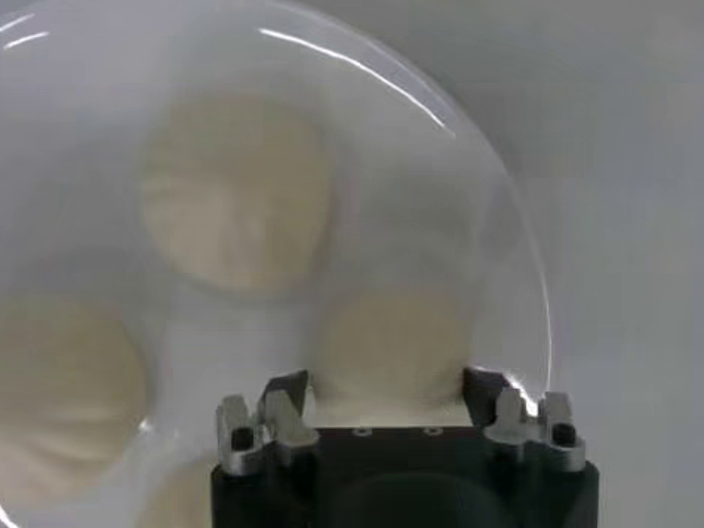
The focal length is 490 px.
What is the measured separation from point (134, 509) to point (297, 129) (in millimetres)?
185

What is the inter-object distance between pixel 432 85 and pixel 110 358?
17.9 centimetres

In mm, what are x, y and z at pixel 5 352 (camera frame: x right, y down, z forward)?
(-133, 34, 189)

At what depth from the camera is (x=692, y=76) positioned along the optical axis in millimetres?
265

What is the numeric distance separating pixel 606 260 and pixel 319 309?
0.158 metres

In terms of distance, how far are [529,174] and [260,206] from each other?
139 millimetres

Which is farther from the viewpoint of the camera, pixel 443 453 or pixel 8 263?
pixel 8 263

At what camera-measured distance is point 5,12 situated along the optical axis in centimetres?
20.6

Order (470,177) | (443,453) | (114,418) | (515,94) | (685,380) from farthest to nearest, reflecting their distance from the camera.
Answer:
1. (685,380)
2. (515,94)
3. (470,177)
4. (114,418)
5. (443,453)

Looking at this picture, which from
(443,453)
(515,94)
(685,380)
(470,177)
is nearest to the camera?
(443,453)

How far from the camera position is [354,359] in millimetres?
229

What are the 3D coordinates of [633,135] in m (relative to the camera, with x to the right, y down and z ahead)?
(0.153, -0.070, 0.260)

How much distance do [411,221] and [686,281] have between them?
170 millimetres

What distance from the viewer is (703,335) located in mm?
274

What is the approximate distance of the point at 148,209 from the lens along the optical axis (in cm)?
21.3

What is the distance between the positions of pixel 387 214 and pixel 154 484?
0.533 feet

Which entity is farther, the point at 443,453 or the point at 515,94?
the point at 515,94

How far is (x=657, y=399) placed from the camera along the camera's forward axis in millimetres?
271

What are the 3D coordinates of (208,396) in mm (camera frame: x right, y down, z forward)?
(-66, 61, 224)

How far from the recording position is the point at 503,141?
0.812ft

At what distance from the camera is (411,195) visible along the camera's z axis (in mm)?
227

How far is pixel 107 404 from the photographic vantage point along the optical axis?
19.4 centimetres

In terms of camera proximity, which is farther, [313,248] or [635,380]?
[635,380]
